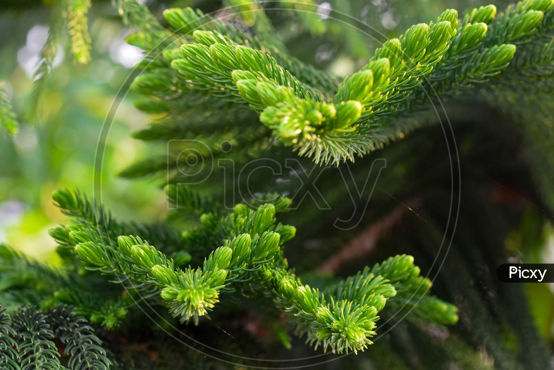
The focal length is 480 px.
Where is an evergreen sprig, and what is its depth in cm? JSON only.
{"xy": [263, 275], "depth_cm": 27.3}
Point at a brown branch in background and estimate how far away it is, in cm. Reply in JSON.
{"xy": [368, 237], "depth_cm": 46.5}
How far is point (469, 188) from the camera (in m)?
0.497
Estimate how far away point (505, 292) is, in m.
0.423
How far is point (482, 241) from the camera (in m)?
0.460
